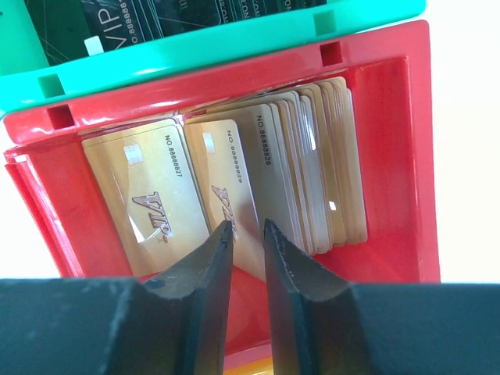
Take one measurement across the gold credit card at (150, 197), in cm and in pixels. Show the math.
True size ≈ 5.3 cm
Endpoints: (108, 209), (195, 185)
Size in the image = sqrt((195 - 108)^2 + (209 - 185)^2) = 90 px
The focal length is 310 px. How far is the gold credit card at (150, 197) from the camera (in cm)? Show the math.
Depth = focal length * true size / size in the image = 310 * 5.3 / 90 = 18.3 cm
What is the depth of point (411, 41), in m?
0.101
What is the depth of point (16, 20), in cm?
13.8
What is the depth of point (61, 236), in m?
0.142
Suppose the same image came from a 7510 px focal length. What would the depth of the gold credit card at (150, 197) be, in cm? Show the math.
Depth = focal length * true size / size in the image = 7510 * 5.3 / 90 = 442.3 cm
